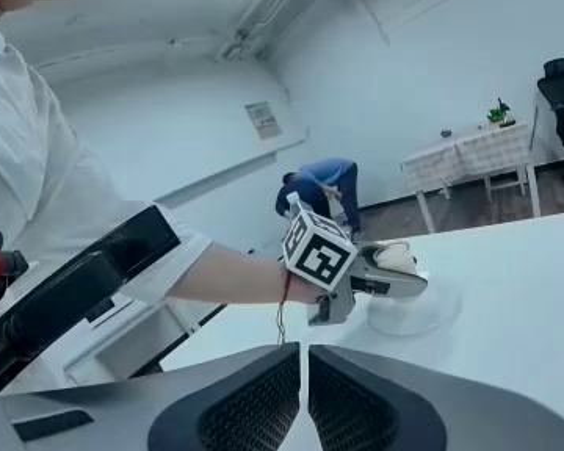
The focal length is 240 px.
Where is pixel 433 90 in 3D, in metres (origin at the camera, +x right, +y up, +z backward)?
(1.713, 1.582, -2.206)

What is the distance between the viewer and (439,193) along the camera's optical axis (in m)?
2.668

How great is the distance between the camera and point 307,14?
8.839 feet

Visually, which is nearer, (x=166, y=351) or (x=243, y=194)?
(x=166, y=351)

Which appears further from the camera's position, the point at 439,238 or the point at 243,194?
the point at 243,194

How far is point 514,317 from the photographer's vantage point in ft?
0.713

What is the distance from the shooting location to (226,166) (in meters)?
2.864

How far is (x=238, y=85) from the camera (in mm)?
3086

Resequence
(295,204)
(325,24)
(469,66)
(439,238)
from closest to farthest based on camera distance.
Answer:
1. (439,238)
2. (295,204)
3. (469,66)
4. (325,24)

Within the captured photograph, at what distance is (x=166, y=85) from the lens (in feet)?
8.190

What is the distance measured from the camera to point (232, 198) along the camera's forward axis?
2.907 meters

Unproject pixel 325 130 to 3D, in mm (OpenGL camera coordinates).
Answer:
(645, 1458, -3451)

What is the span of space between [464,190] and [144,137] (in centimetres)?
371.0

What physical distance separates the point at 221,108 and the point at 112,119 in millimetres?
1328

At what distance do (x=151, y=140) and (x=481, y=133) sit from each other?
3055 millimetres

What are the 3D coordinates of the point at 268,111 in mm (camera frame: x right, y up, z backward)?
(-215, 1688, -3343)

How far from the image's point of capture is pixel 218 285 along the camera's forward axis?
0.289 metres

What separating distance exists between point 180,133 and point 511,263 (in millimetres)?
2967

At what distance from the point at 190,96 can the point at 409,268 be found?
3171mm

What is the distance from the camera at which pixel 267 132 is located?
3.286 metres

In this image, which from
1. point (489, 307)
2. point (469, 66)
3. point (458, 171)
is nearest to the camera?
point (489, 307)

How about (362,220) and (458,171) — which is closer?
(458,171)

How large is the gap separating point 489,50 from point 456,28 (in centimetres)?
42.3
